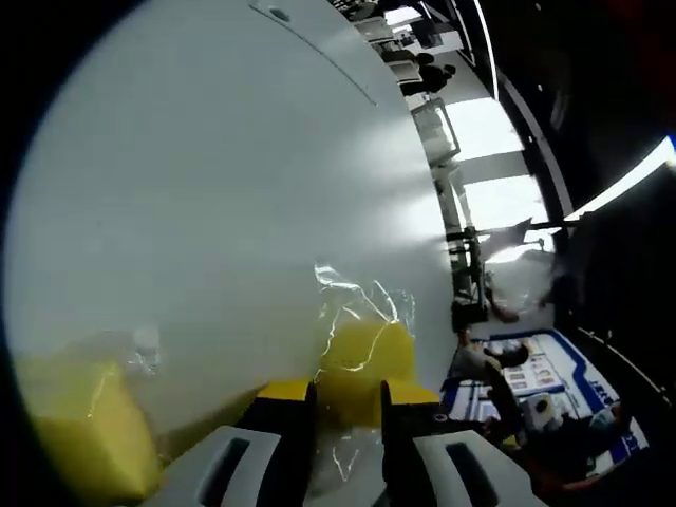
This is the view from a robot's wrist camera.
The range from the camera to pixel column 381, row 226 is 24 cm.
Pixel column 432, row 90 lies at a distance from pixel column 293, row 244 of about 336 cm.
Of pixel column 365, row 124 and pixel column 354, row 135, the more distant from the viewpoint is pixel column 365, row 124.
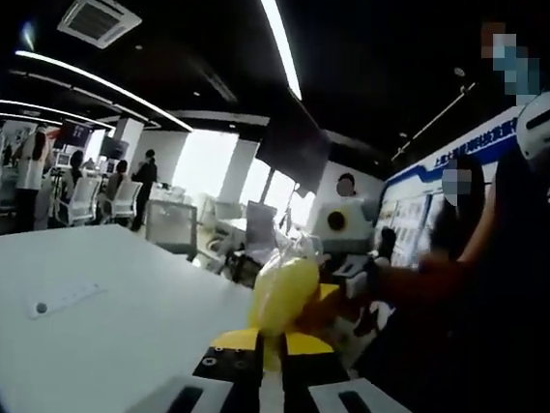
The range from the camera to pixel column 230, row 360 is 7 cm.
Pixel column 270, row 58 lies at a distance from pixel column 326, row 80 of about 80 cm.
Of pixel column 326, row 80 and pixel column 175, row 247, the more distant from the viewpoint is pixel column 326, row 80.
